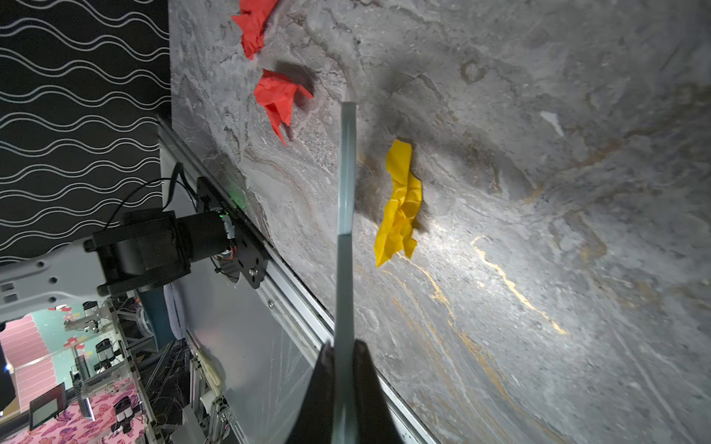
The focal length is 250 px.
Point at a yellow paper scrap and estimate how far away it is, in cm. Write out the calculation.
Pixel: (402, 200)
Endpoints: (394, 254), (409, 144)
Size in pixels = √((409 − 394)² + (254 − 144)²) = 111 px
Real size ≈ 7.9 cm
Distance = focal length × real size ÷ size in pixels = 250 × 7.9 ÷ 111 = 17.8 cm
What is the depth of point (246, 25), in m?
0.253
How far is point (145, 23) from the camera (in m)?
0.424
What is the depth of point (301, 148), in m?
0.258
